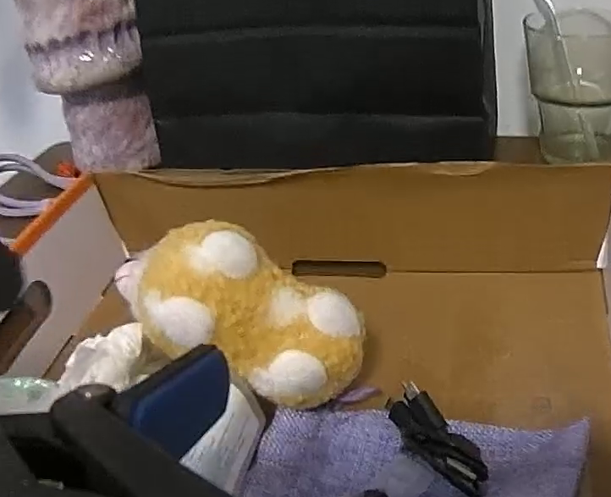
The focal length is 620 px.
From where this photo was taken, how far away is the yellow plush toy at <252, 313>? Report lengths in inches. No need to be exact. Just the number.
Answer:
10
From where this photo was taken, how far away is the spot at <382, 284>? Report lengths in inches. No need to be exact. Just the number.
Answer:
14
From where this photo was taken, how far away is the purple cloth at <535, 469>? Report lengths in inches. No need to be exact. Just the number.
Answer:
8
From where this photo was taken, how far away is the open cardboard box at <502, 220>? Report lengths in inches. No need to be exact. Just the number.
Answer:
13
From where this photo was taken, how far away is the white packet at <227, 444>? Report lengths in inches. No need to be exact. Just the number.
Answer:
10
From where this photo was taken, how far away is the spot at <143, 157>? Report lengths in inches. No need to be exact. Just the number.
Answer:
22
